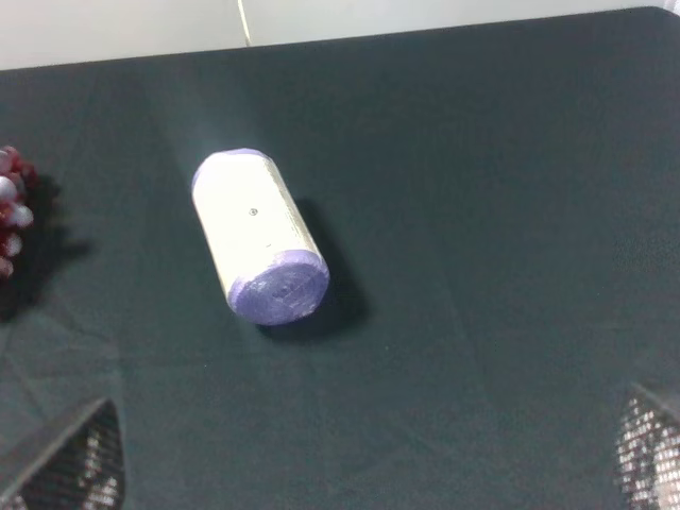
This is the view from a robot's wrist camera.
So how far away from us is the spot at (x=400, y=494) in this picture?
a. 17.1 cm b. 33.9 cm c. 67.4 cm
b
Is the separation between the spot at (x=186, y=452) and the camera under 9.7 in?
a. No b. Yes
a
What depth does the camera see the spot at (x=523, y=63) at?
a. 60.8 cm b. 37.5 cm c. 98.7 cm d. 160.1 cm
a
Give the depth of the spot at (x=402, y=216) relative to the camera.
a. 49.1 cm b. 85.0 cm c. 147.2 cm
a
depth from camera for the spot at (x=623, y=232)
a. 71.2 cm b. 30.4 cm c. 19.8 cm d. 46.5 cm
d
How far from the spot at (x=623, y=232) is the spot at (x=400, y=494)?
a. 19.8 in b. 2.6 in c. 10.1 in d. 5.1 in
c
